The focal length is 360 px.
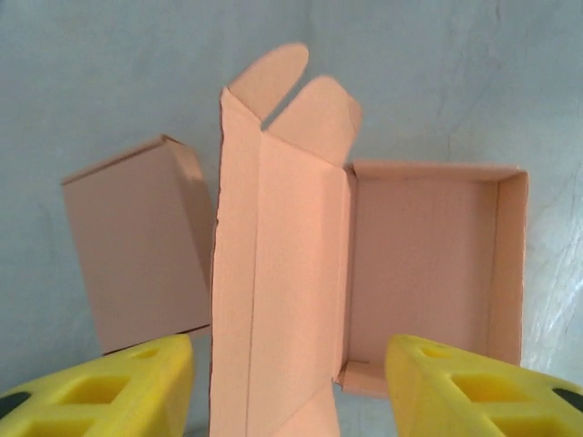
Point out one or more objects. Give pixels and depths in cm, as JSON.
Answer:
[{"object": "tray", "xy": [418, 263], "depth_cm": 26.4}, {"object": "lid", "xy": [273, 292], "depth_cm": 16.5}]

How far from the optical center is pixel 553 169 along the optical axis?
24.5 centimetres

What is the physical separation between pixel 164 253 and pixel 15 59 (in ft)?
0.919

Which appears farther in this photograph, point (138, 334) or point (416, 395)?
point (138, 334)

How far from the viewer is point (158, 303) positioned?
0.267m

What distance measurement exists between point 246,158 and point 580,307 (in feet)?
0.822

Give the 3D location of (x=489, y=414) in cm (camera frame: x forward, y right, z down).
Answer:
(5.7, 3.3, 3.1)

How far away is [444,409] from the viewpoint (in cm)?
6.2

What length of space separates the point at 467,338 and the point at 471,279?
0.042 meters

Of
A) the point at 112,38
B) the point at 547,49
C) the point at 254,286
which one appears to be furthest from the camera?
the point at 112,38

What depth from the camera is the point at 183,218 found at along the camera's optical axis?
0.265 m

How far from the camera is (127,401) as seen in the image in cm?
6.1

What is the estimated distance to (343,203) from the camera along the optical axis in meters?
0.245

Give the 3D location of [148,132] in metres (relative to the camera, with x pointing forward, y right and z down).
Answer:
(0.321, -0.125, -0.079)

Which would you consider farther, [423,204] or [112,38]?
[112,38]

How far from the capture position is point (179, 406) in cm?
8.4

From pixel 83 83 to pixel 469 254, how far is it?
1.218 feet

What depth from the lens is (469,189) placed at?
25.7cm
